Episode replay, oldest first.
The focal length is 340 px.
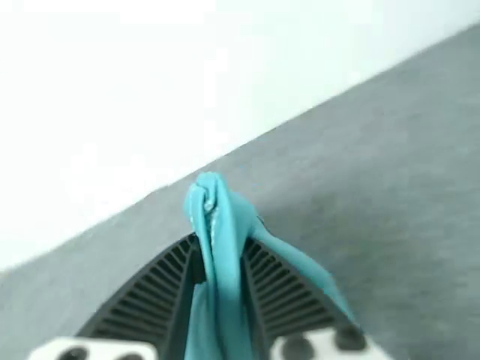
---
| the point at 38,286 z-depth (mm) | 492 |
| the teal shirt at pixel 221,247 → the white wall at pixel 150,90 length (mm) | 338 |
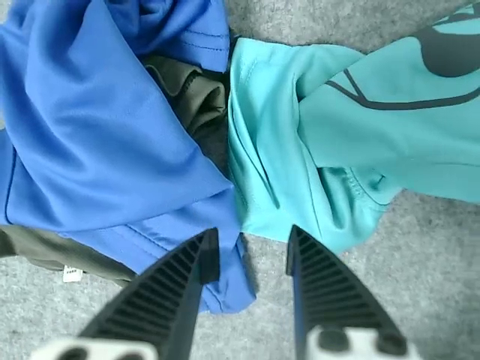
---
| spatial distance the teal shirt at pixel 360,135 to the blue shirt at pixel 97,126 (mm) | 134 |
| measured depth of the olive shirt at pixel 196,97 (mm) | 191 |
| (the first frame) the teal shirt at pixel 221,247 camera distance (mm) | 120 |
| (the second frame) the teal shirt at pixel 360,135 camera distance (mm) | 181 |
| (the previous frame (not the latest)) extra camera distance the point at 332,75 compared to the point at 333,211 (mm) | 82 |
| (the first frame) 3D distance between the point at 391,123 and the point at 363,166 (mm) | 72 |
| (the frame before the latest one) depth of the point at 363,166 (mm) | 406 |
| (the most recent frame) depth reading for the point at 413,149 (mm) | 173 |
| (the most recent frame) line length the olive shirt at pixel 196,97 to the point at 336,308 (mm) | 140 |
